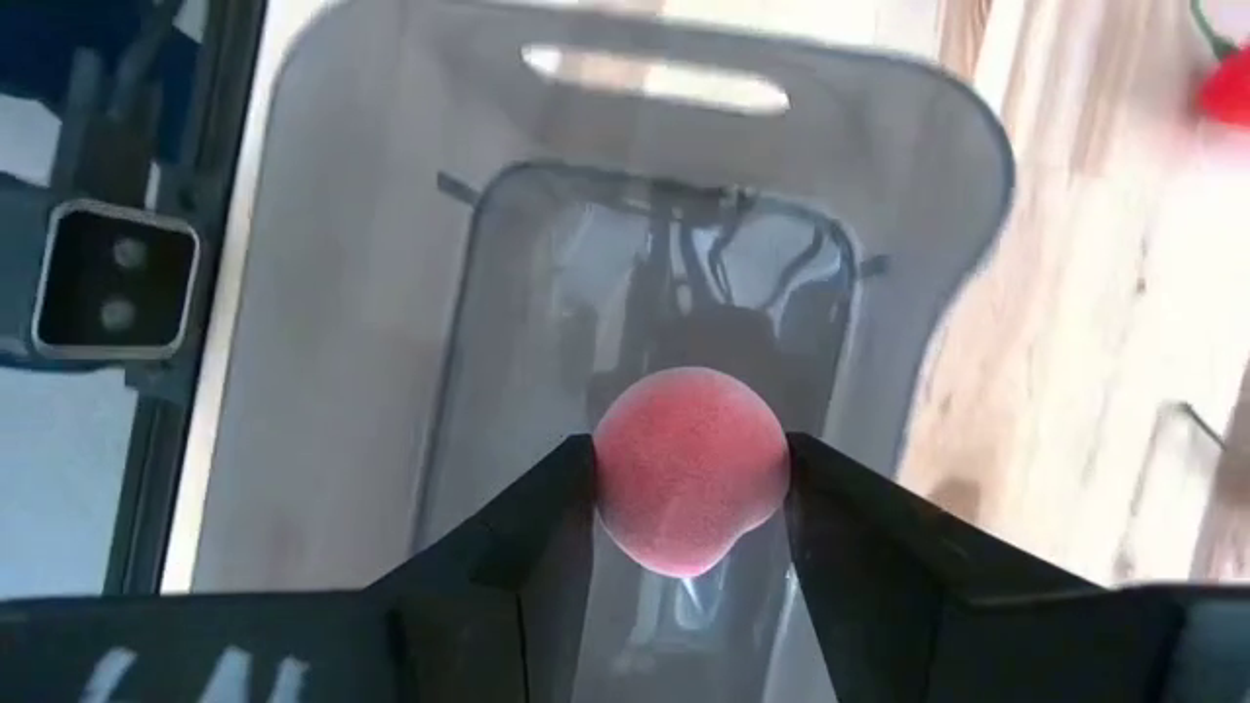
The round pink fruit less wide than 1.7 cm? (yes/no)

no

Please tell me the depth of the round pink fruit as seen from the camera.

9.9 cm

